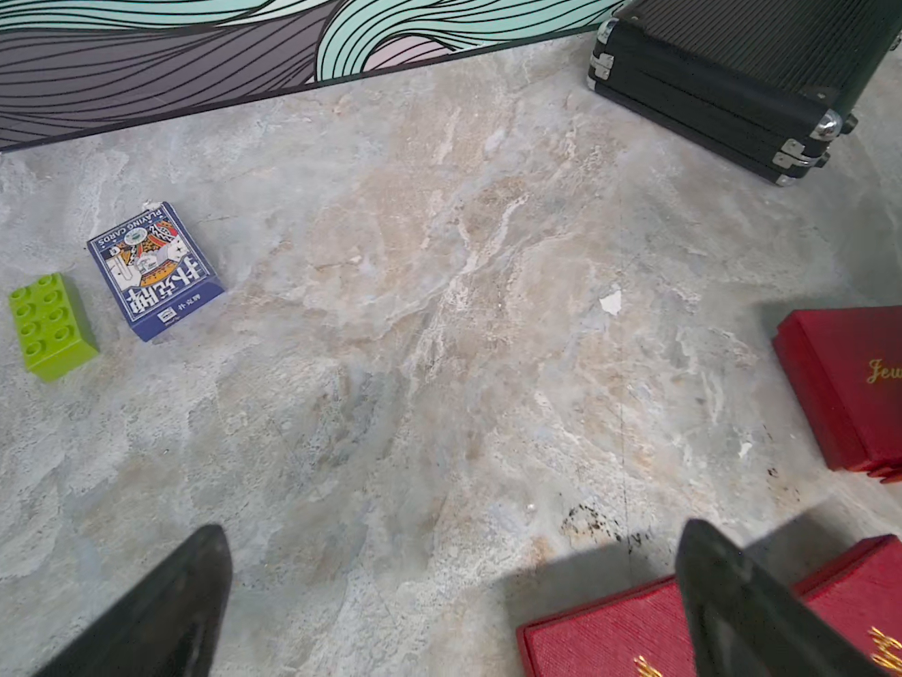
> Does the red jewelry box at [898, 405] come after or before the image centre in a left-to-right scan?
After.
> Which edge of the green brick at [53, 331], right or left as the camera sees it, should a person grab to hold it at the end farthest from the gripper?
Left.
